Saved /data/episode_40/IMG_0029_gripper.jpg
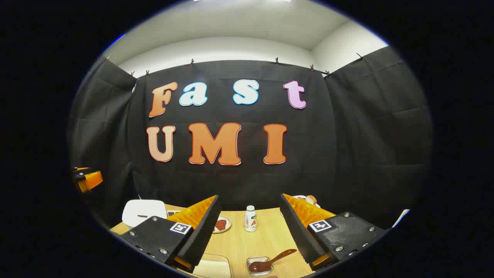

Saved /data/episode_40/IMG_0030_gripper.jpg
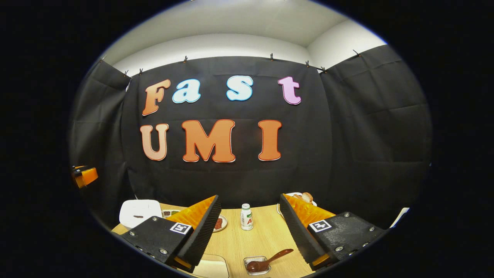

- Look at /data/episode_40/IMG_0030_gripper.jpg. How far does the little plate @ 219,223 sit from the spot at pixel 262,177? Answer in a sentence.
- From the spot at pixel 262,177 to the little plate @ 219,223 it is 482 mm.
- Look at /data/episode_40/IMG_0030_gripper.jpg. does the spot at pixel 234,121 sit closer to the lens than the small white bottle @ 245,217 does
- No
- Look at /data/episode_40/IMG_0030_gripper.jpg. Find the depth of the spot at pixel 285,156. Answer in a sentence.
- The range from the camera to the spot at pixel 285,156 is 903 mm.
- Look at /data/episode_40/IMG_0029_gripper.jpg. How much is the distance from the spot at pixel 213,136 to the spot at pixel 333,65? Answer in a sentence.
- The vector from the spot at pixel 213,136 to the spot at pixel 333,65 has a length of 1554 mm.
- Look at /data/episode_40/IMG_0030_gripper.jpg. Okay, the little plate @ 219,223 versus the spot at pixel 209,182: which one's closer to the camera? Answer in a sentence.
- Of the two, the little plate @ 219,223 and the spot at pixel 209,182, the one nearest the camera is the little plate @ 219,223.
